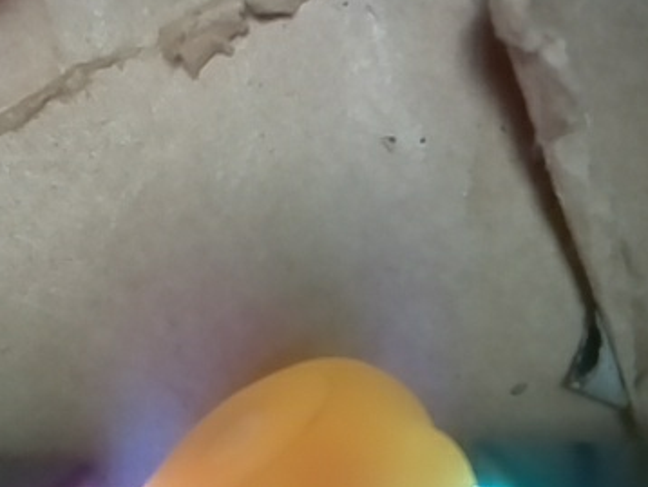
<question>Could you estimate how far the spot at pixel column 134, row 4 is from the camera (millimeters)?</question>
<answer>Approximately 67 millimeters</answer>
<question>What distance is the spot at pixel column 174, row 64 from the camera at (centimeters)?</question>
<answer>Approximately 6.8 centimeters</answer>
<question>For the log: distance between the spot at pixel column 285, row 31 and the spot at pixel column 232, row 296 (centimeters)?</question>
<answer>Approximately 3.1 centimeters</answer>
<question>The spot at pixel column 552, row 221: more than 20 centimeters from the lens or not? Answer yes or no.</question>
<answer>No</answer>
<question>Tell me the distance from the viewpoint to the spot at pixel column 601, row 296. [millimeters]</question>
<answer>Approximately 74 millimeters</answer>
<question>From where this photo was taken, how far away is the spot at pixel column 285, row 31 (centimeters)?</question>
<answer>Approximately 7.0 centimeters</answer>
